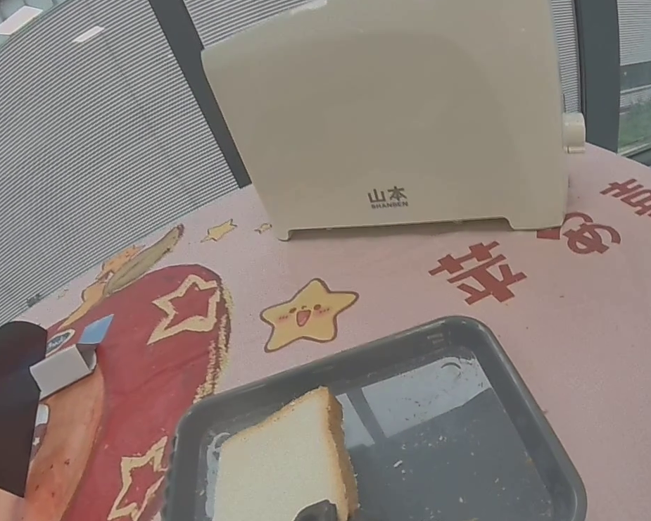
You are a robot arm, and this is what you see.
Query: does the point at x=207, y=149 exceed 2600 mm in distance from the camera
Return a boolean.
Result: False
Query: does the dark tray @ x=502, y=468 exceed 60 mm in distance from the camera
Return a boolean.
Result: True
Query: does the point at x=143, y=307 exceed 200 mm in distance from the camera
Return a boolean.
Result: True
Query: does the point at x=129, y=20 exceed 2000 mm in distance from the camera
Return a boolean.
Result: False
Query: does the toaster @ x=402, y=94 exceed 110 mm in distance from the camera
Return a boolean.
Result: True
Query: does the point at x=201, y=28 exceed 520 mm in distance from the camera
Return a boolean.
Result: True
